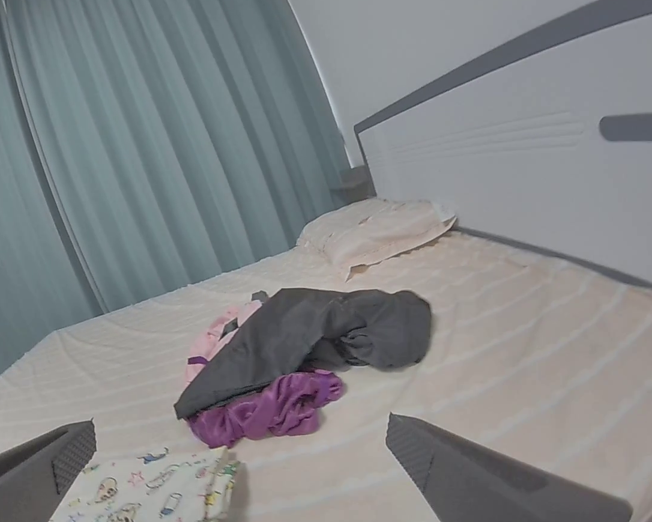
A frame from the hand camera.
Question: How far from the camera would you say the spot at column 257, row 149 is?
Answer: 1679 mm

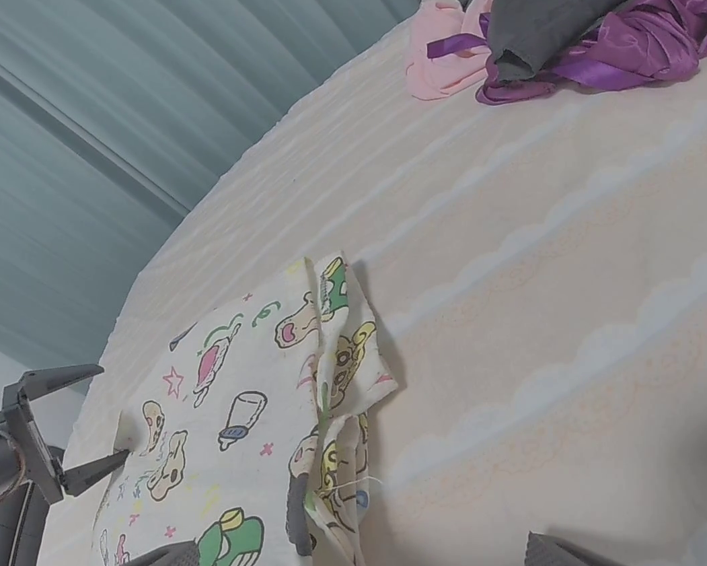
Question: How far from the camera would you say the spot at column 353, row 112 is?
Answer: 559 mm

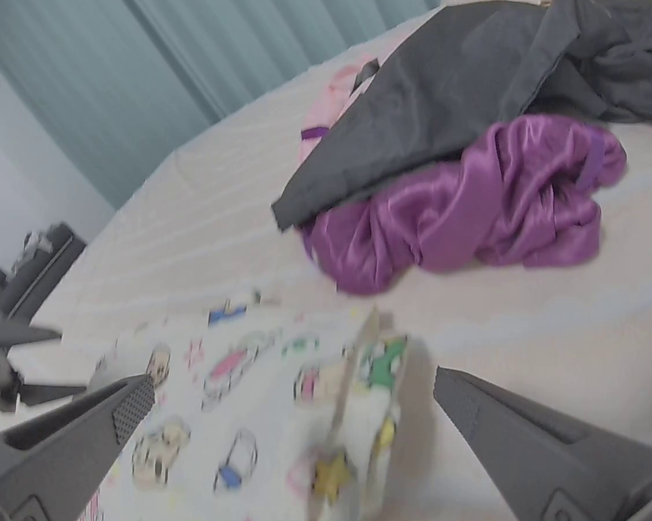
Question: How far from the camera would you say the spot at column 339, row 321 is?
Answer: 178 mm

